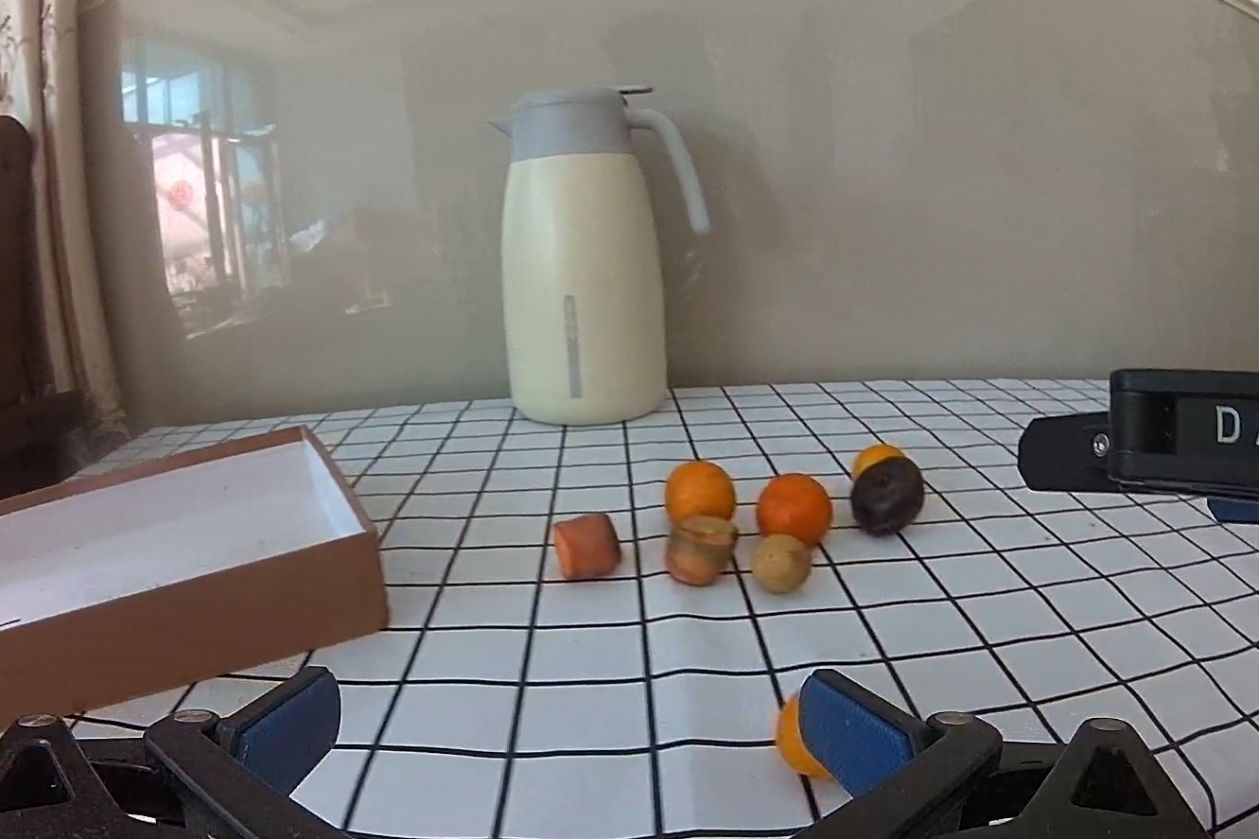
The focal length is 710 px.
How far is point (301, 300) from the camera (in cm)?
67.0
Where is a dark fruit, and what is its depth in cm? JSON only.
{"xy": [889, 493], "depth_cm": 33.6}
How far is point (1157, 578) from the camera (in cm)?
26.8
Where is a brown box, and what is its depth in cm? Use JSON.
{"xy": [232, 578], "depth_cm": 25.8}
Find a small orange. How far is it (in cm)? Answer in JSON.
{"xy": [795, 505], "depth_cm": 33.0}
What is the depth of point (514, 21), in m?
0.558
